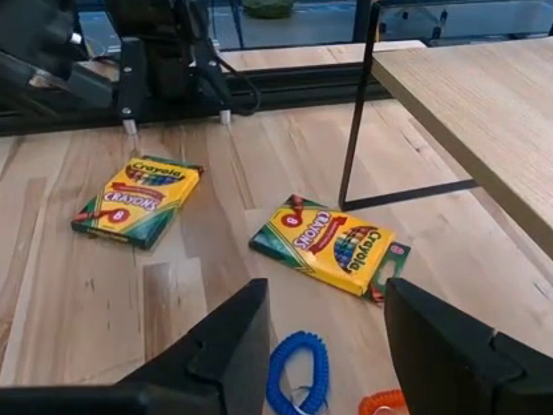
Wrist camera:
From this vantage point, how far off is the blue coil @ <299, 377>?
Approx. 27.0 cm.
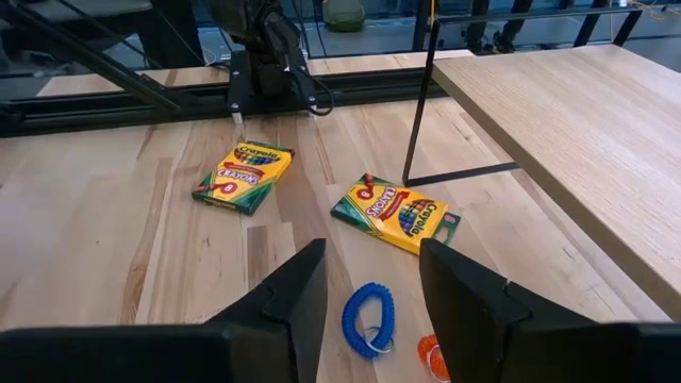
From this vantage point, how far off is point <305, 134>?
Approx. 47.0 cm.
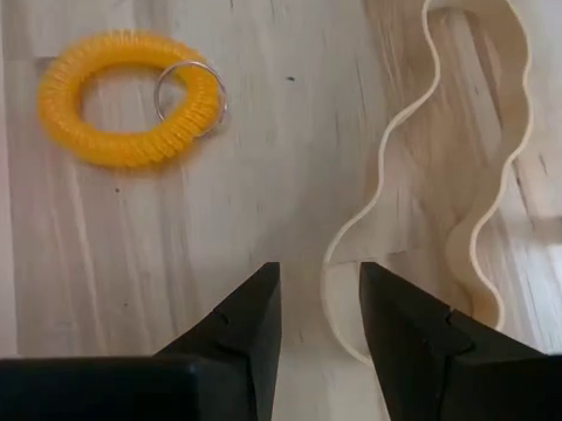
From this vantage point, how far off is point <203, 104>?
Approx. 12.7 cm.
